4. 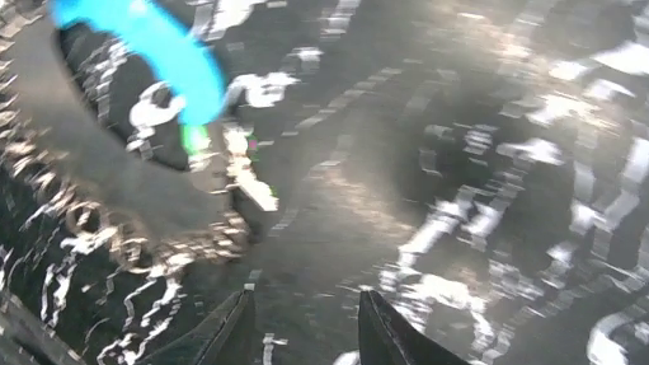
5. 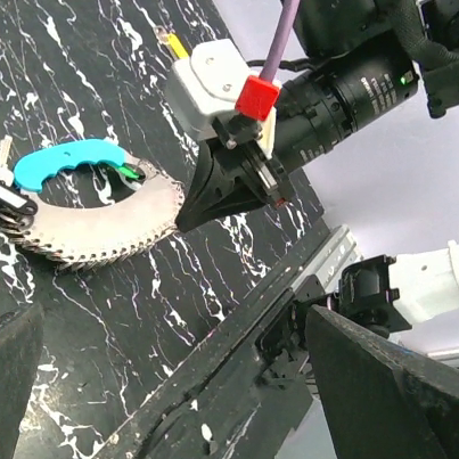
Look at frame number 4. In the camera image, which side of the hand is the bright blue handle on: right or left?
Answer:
Left
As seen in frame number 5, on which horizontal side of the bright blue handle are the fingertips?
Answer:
Right
